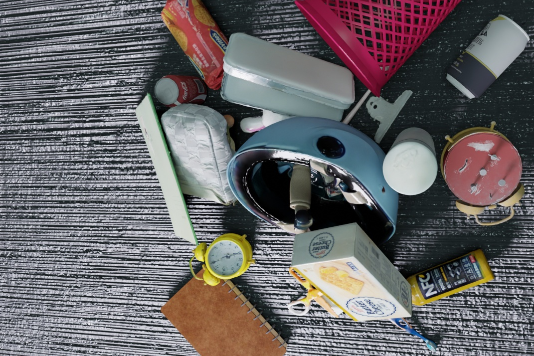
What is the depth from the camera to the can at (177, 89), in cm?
78.4
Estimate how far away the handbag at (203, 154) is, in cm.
77.2
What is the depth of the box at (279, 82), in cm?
73.9
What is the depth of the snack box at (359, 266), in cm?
70.2
